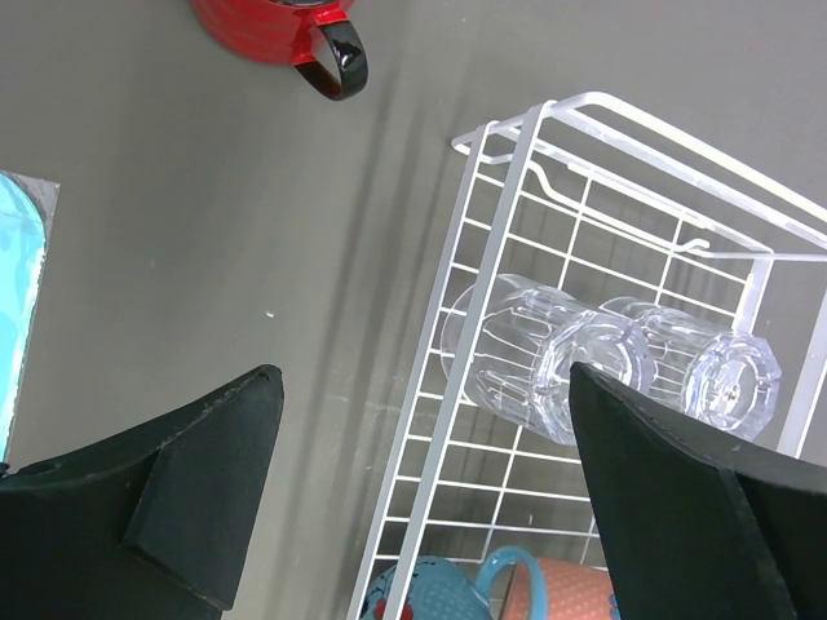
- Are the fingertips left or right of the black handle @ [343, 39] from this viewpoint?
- Right.
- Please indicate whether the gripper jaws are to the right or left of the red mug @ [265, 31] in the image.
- Right.
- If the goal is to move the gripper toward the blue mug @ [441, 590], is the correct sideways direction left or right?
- Right.
